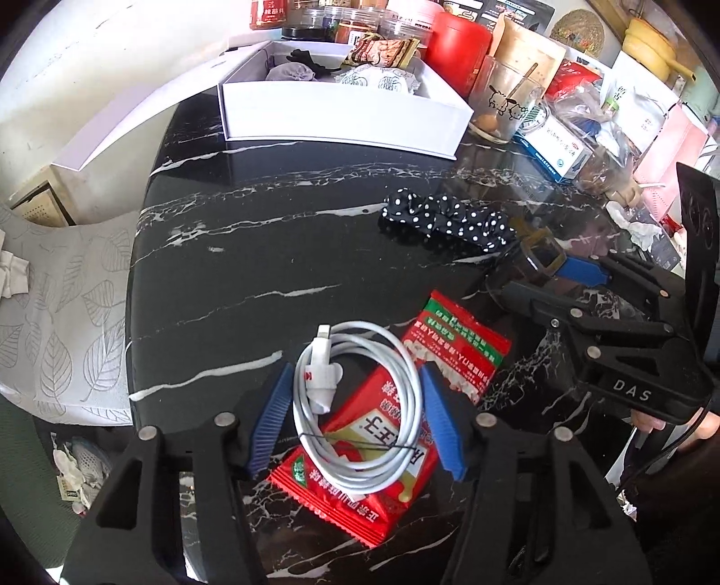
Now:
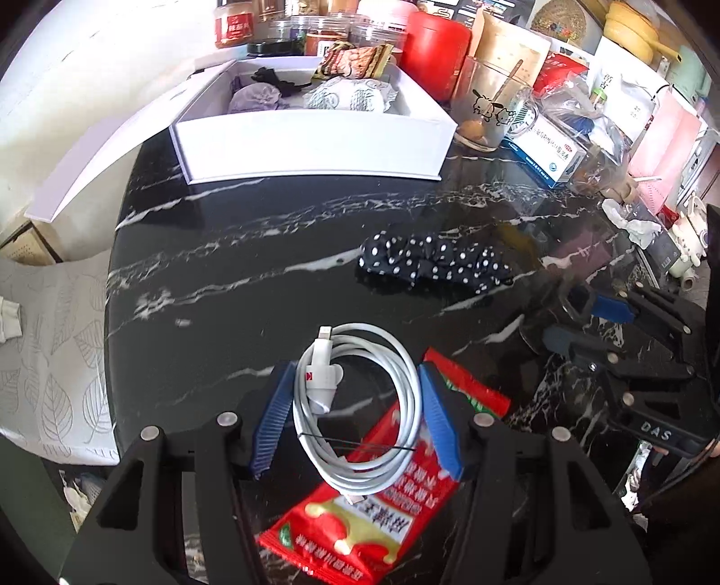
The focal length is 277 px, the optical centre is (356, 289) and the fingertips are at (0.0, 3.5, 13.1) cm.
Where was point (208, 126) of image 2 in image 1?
[253, 89]
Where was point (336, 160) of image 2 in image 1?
[364, 132]
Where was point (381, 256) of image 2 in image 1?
[403, 206]
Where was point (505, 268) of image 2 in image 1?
[511, 230]
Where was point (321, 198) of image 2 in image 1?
[349, 162]
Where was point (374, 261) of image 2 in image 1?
[396, 211]
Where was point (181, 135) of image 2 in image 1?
[226, 95]
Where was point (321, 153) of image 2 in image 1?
[351, 123]
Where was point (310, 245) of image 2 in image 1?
[338, 196]
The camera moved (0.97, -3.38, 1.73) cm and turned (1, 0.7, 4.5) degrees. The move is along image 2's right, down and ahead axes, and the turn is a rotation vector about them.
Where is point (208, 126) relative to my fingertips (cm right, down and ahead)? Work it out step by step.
In image 1: (253, 89)
Lens distortion: too large to triangulate
Depth by eye ≈ 15.6 cm
Right of the camera ≈ -10.9 cm
Down from the camera ≈ -12.0 cm
Offset = (right, down, depth) − fingertips = (-10.9, -12.0, 15.6) − (0.0, 3.5, 13.1) = (-10.9, -15.5, 2.5) cm
Between the fingers? no
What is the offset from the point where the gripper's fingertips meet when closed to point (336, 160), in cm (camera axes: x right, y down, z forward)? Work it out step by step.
In image 1: (364, 132)
Lens distortion: too large to triangulate
Depth by eye ≈ 20.7 cm
Right of the camera ≈ -1.6 cm
Down from the camera ≈ -10.4 cm
Offset = (right, down, depth) − fingertips = (-1.6, -10.4, 20.7) − (0.0, 3.5, 13.1) = (-1.6, -13.9, 7.6) cm
Between the fingers? no
